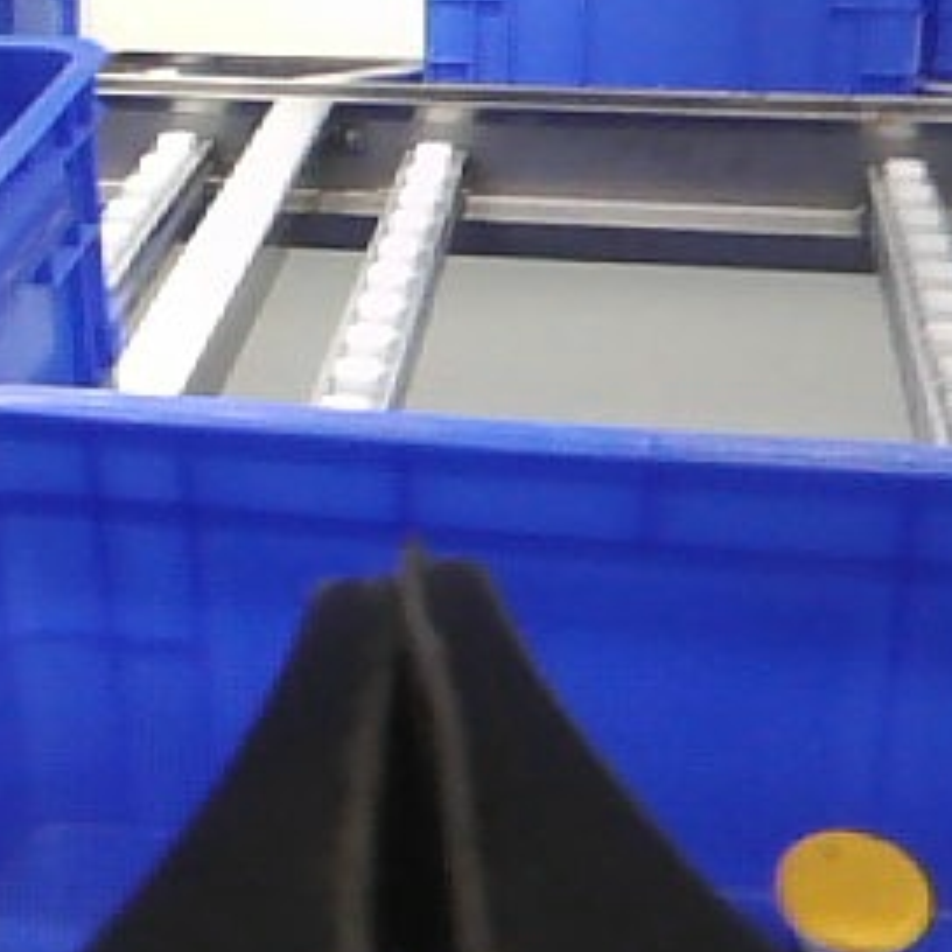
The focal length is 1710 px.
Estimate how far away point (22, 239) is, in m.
0.681
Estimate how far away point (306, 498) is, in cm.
48.8
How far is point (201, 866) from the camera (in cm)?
7.9
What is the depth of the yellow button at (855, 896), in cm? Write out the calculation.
Actual size ≈ 3.8 cm
Edges: (778, 896), (932, 896)
Apparent size = 932 − 778 = 154 px
Distance = focal length × actual size / apparent size = 1710 × 3.8 / 154 = 42.2 cm
